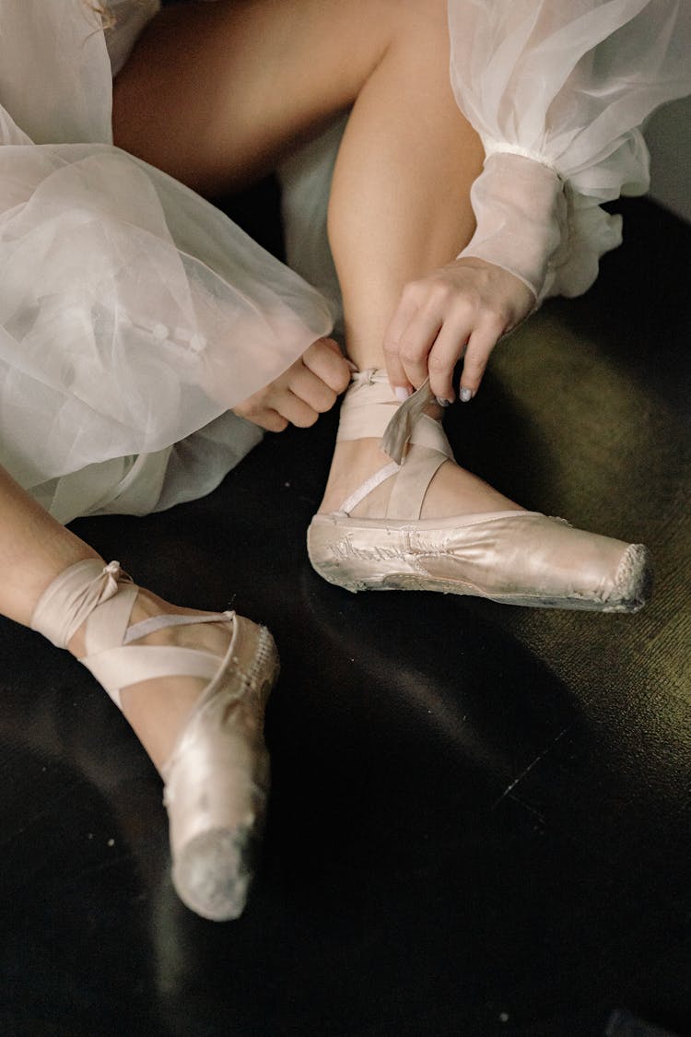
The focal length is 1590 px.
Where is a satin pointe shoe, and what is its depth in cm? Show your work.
Position in the image: (202, 743)
Edges: (97, 559), (242, 907)
Apparent size = sqrt((242 - 97)**2 + (907 - 559)**2) = 377 px
True size ~ 24.1 cm
Depth = focal length * true size / apparent size = 1590 * 24.1 / 377 = 101.6 cm
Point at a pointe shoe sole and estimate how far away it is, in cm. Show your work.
Position in the image: (482, 561)
Edges: (308, 546), (650, 573)
Apparent size = sqrt((650 - 308)**2 + (573 - 546)**2) = 343 px
True size ~ 23.9 cm
Depth = focal length * true size / apparent size = 1590 * 23.9 / 343 = 110.8 cm
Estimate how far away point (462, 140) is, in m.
1.238
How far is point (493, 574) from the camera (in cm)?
110.1
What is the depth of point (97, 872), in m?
1.051
